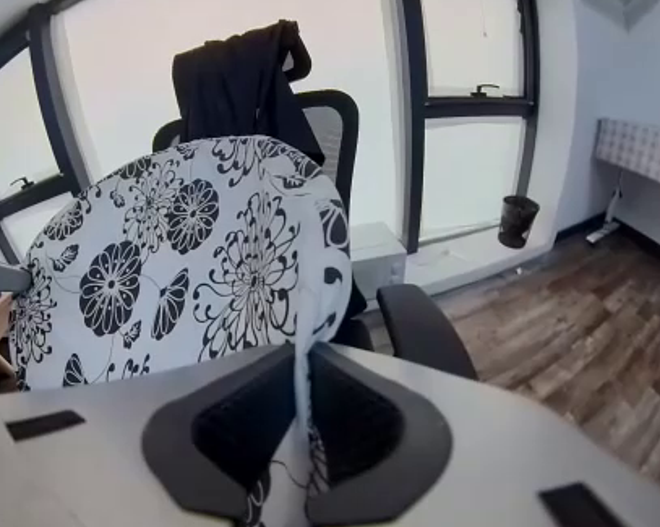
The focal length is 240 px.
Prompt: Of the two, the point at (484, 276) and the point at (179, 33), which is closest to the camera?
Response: point at (179, 33)

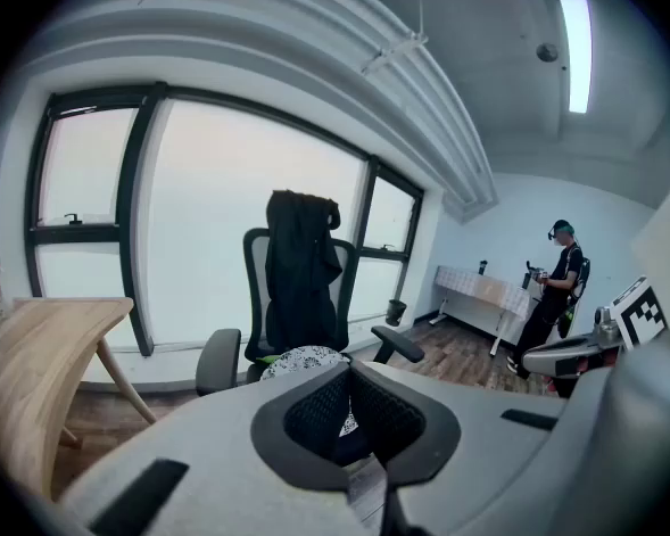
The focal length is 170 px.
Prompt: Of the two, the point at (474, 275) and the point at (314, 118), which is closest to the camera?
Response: point at (314, 118)

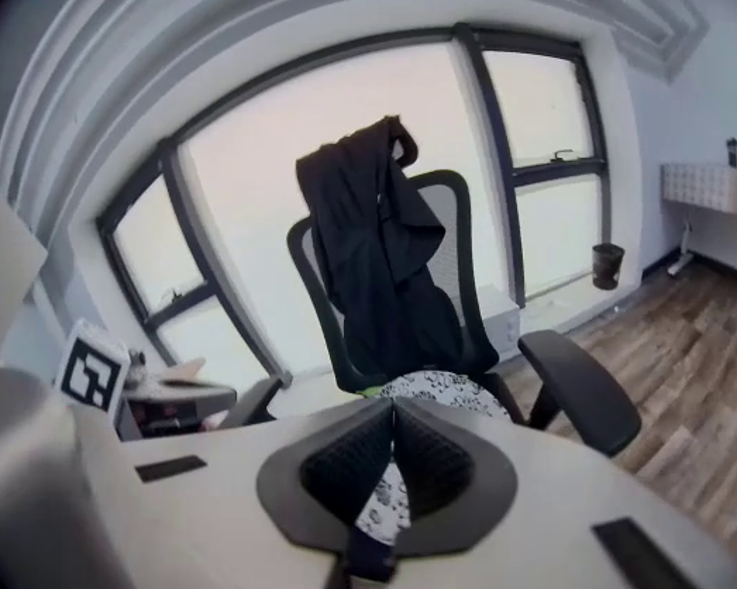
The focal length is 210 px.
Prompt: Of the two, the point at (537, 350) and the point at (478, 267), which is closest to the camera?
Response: point at (537, 350)

